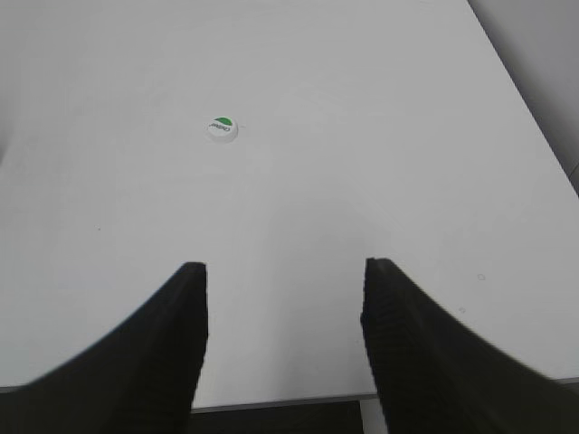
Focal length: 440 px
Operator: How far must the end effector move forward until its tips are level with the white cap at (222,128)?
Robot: 36.7 cm
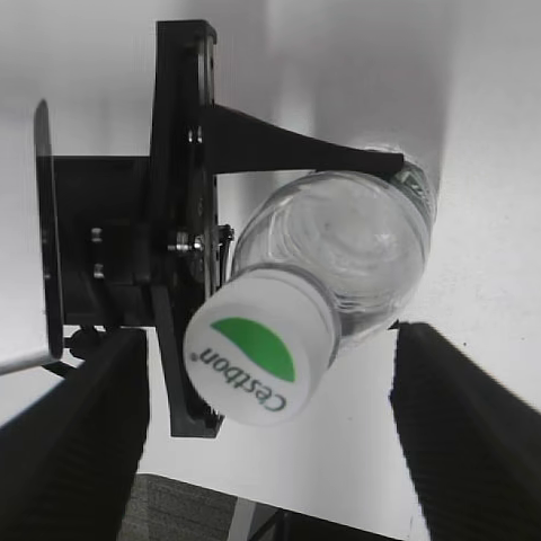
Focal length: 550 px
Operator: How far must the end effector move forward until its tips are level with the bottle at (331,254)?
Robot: 4.7 cm
